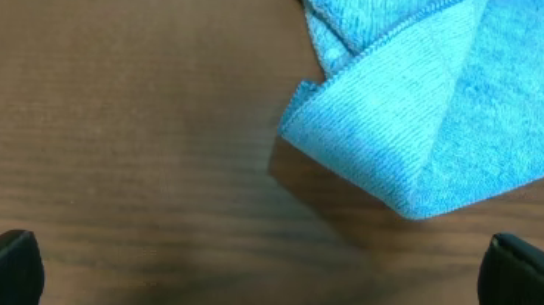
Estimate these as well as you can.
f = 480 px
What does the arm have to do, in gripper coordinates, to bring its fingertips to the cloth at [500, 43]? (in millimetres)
It's 142 millimetres to the right, 27 millimetres down and 191 millimetres forward in the gripper's frame.
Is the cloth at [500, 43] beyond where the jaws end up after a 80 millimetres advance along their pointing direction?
yes
